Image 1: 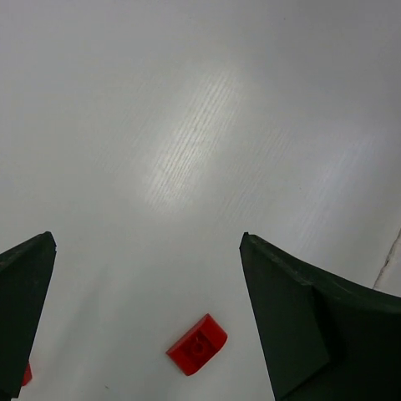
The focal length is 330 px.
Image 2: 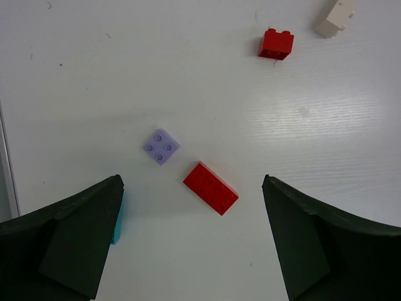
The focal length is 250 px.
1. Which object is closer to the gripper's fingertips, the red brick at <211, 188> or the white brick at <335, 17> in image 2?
the red brick
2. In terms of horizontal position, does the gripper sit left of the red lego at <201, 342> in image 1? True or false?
true
